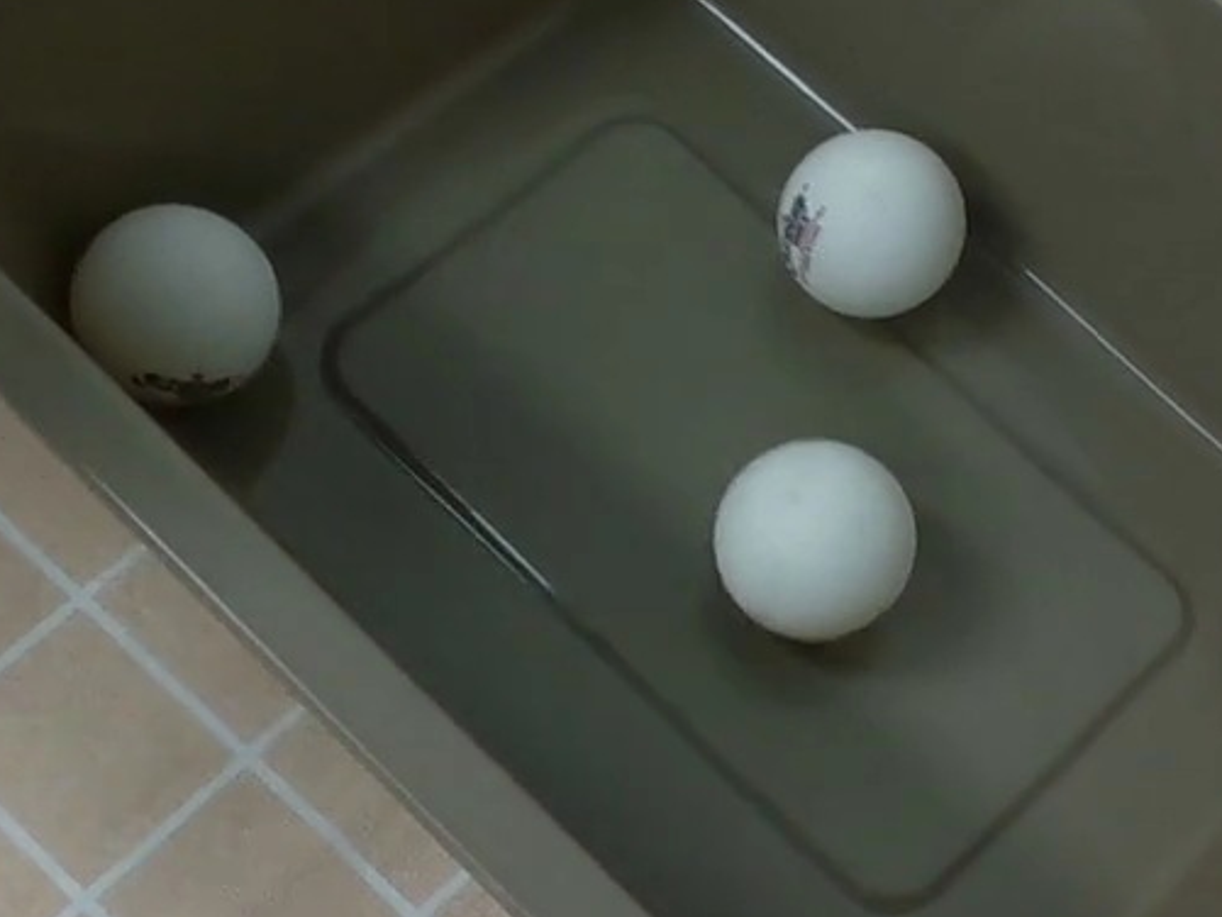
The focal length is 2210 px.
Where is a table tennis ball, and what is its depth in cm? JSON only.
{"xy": [815, 528], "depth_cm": 43.2}
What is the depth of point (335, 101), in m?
0.481
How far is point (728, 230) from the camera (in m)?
0.495
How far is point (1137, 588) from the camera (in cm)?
46.9
